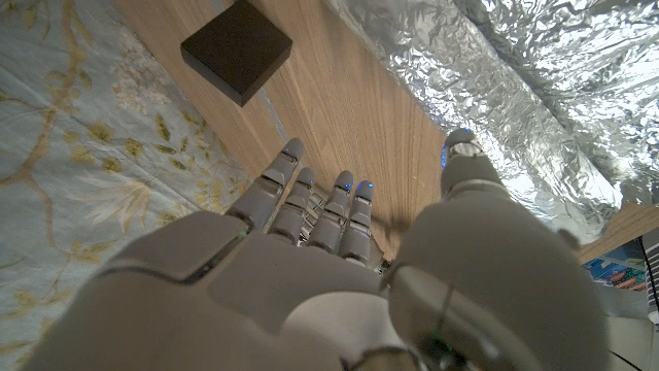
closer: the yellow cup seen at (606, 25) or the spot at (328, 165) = Not in this picture.
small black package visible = True.
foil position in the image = (539, 90)
